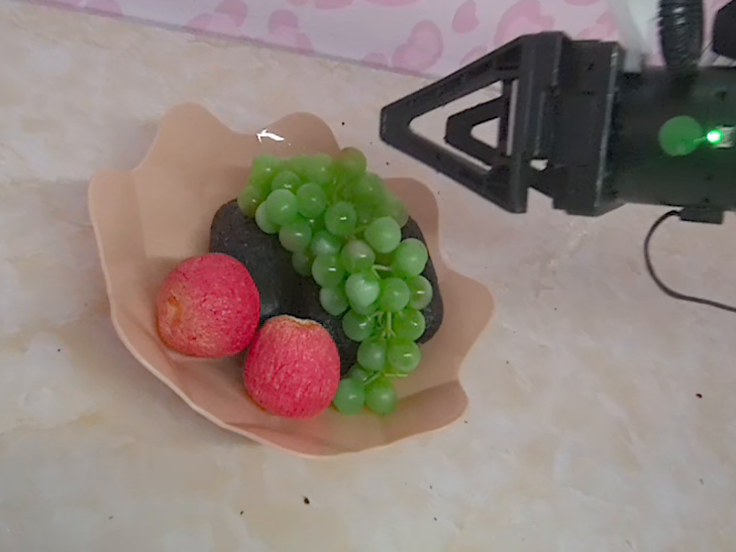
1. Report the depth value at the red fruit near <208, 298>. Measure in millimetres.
roughly 357 mm
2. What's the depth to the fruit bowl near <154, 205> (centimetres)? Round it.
roughly 42 cm
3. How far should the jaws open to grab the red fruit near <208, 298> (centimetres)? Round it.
roughly 5 cm
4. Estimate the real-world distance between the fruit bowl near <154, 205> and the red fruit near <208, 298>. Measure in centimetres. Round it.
roughly 9 cm
